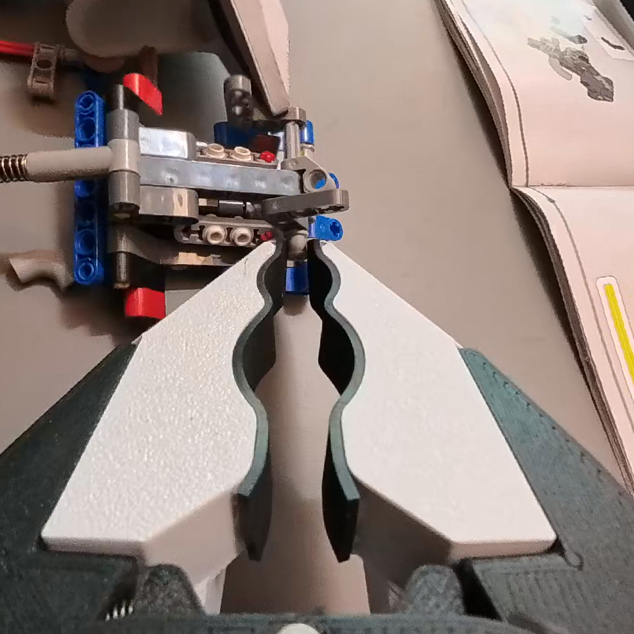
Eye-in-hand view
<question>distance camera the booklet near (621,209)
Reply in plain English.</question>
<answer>22.2 cm or so.</answer>
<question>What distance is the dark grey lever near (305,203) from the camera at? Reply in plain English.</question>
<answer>13.4 cm or so.</answer>
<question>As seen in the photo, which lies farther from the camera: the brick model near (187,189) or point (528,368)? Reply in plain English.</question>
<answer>That would be point (528,368).</answer>
